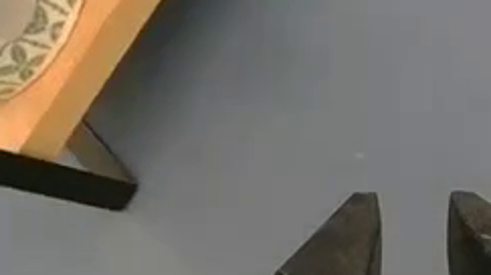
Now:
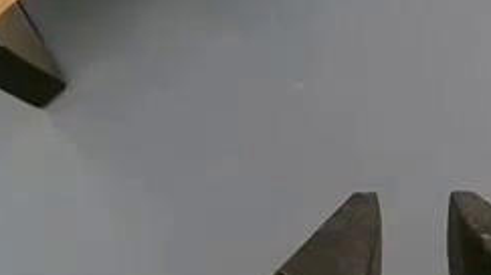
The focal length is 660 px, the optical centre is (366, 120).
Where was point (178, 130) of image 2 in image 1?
[242, 202]
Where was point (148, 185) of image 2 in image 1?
[228, 258]
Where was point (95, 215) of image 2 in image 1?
out of view
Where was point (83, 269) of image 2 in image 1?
out of view
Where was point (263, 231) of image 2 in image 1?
hidden
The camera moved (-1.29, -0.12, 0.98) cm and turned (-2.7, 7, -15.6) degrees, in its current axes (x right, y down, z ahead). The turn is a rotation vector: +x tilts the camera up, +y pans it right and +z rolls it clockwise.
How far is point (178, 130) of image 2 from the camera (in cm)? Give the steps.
In image 1: (242, 202)
Lens distortion: small
Corrected for the turn = (242, 202) rotated by (2.7, -7, 15.6) degrees = (144, 125)
Shift in x = 144 - 178 = -34 px
Pixels from centre = 144 - 366 = -222 px
Depth = (focal length × move right - pixels from centre × move ahead) / shift = (660 × (-1.29) - (-222) × 0.98) / (-34) = (-851.4 - (-217.56)) / (-34) = -633.84 / (-34) = 18.6 cm
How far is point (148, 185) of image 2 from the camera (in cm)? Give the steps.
In image 1: (228, 258)
Lens distortion: small
Corrected for the turn = (228, 258) rotated by (2.7, -7, 15.6) degrees = (114, 176)
Shift in x = 114 - 148 = -34 px
Pixels from centre = 114 - 366 = -252 px
Depth = (focal length × move right - pixels from centre × move ahead) / shift = (660 × (-1.29) - (-252) × 0.98) / (-34) = (-851.4 - (-246.96)) / (-34) = -604.44 / (-34) = 17.8 cm
